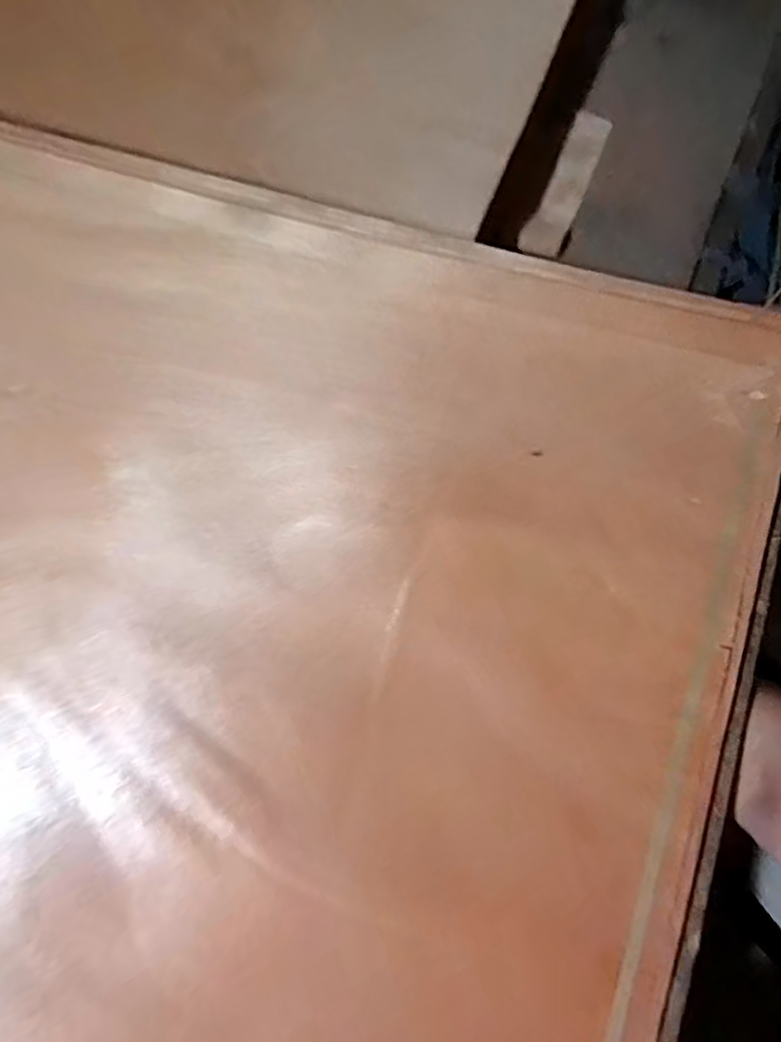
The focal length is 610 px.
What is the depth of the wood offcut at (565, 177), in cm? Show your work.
Opposite edges: (601, 117), (534, 256)
True size ≈ 19.8 cm
Size in the image = √((601 − 534)² + (256 − 117)²) = 154 px
Depth = focal length × true size / size in the image = 610 × 19.8 / 154 = 78.4 cm
